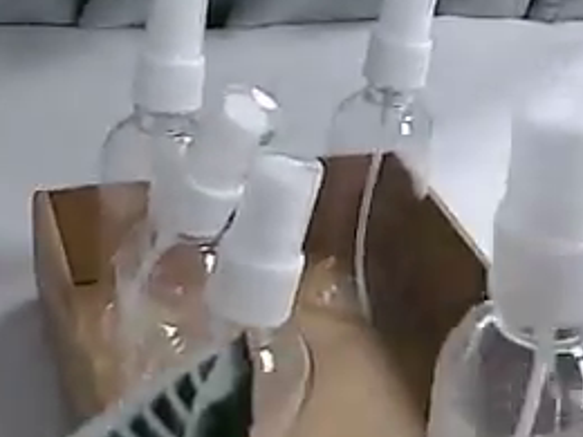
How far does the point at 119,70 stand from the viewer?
52.1 cm

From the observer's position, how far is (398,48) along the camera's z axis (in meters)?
0.364

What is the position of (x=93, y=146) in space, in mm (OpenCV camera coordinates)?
(-92, -33, 471)

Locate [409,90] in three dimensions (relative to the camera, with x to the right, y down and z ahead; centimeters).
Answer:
(4.4, -4.8, 37.5)

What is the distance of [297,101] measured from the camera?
50.7 centimetres

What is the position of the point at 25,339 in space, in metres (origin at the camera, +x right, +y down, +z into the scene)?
(-0.099, 0.045, 0.387)

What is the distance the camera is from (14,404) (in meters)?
0.366

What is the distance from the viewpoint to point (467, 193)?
1.494 feet

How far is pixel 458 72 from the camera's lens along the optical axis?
0.531 m

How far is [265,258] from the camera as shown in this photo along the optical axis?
0.266 meters

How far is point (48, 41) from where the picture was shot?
534 millimetres

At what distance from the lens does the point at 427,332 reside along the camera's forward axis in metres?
0.401
